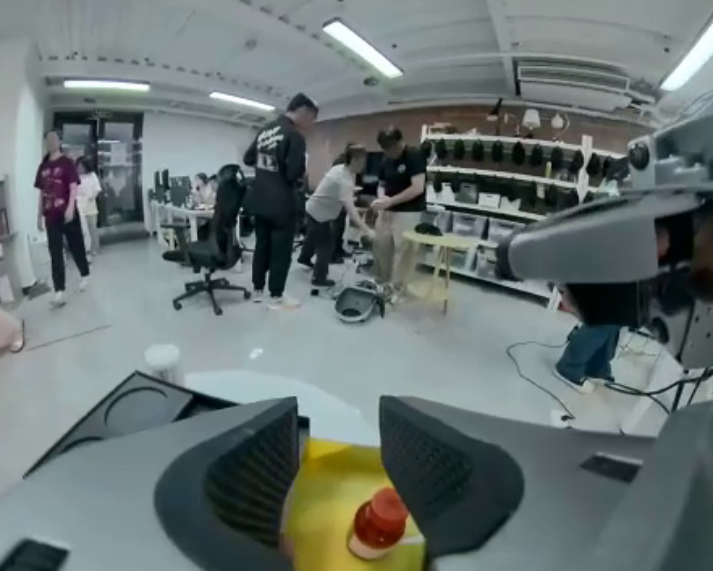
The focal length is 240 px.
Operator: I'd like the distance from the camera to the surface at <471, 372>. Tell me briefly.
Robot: Roughly 1.50 m from the viewpoint.
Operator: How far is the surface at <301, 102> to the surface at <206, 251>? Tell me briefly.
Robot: About 1.38 m, straight-line.
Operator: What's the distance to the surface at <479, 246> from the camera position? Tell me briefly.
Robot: Close to 3.00 m.
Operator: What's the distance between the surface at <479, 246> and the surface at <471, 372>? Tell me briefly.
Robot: Straight line: 2.03 m.
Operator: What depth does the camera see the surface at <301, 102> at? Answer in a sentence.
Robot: The camera is 1.53 m from the surface at <301, 102>.
